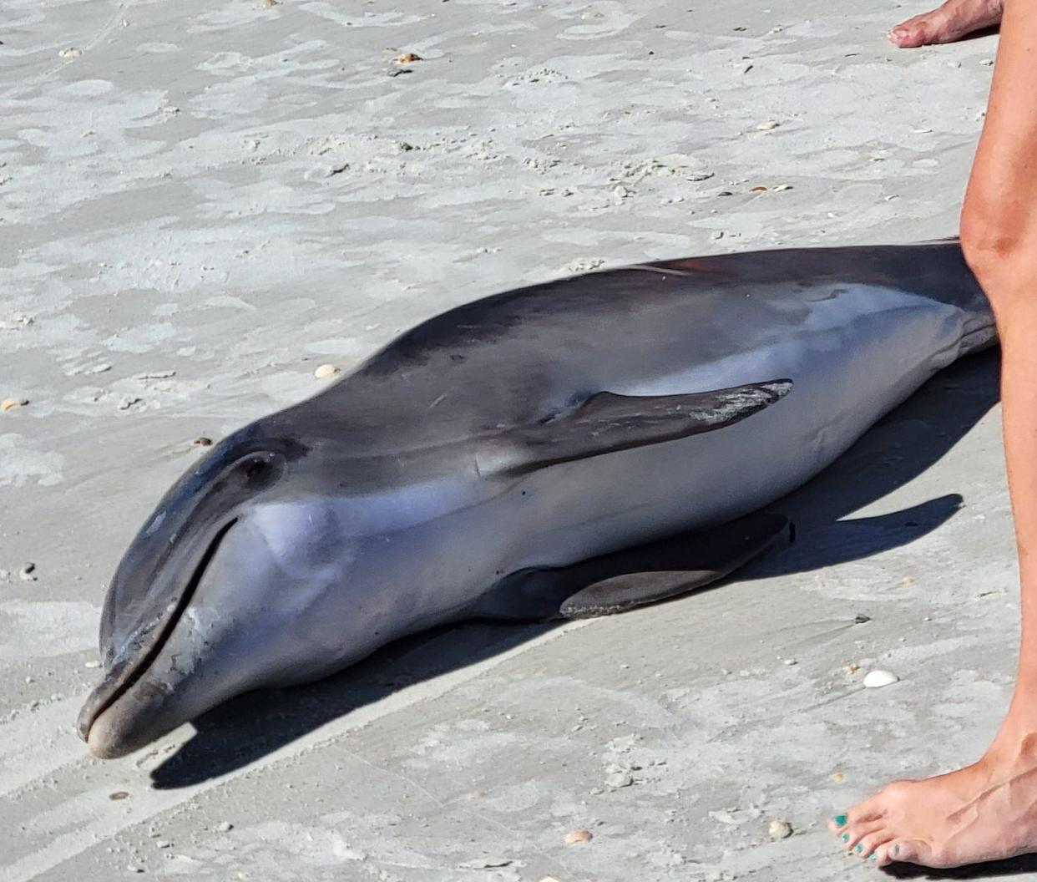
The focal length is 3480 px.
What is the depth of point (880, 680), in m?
6.684
